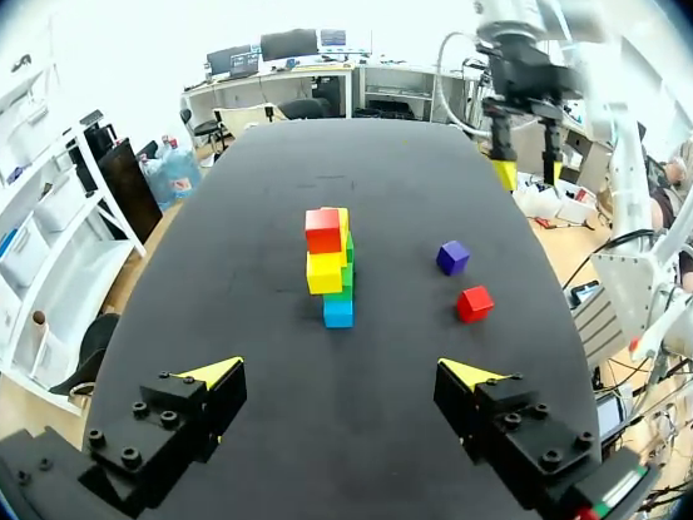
Numbering them 1 and 2 from the left in this photo, which gets number 1, the yellow cube at 322,272 or the purple cube at 454,257?
=> The yellow cube
A guess about which side of the blue cube at 340,316 the purple cube at 454,257 is on turned out incorrect. Which side was guessed, left or right?
=> Left
